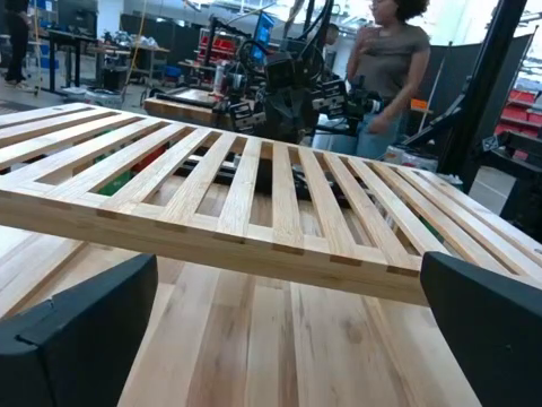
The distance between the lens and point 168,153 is 26.5 centimetres.
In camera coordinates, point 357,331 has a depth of 39.3 centimetres.
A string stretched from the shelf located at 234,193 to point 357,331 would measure 25.4 centimetres.
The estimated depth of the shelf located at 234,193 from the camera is 21.7 centimetres.
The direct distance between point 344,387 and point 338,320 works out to 9.3 centimetres.
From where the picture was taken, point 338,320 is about 40.6 centimetres away.
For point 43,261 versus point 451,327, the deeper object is point 43,261.
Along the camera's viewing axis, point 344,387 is 31.8 centimetres out.
